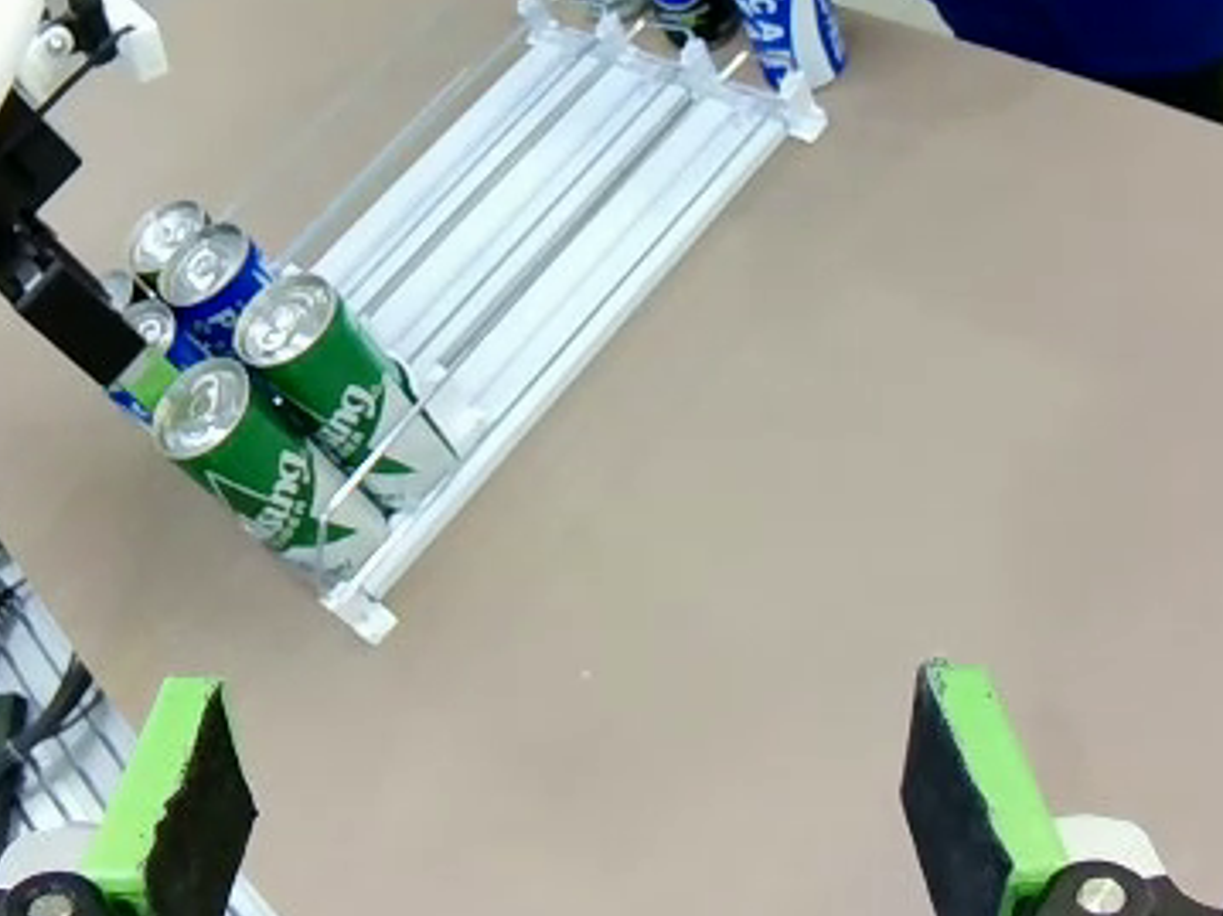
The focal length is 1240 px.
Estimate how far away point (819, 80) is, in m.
0.706
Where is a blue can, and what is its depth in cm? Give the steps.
Position in the image: (216, 274)
Edge pixels: (181, 327), (258, 250)
Apparent span = √((258 - 181)² + (327 - 250)²) = 109 px
Real span ≈ 5.3 cm
Distance = focal length · real span / apparent span = 1240 · 5.3 / 109 = 60.3 cm
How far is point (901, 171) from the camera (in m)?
0.649
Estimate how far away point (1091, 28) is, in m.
0.827
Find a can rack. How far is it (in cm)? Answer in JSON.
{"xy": [505, 233], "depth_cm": 71.9}
